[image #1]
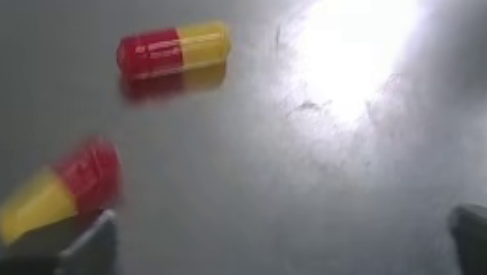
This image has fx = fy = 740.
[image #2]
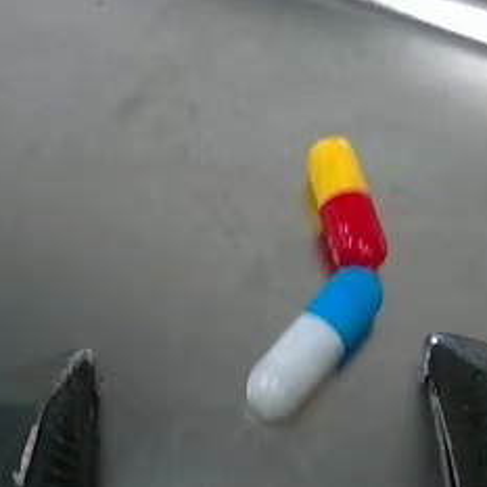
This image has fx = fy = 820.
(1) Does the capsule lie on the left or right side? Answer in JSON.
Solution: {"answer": "right"}
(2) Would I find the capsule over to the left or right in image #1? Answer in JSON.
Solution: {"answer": "left"}
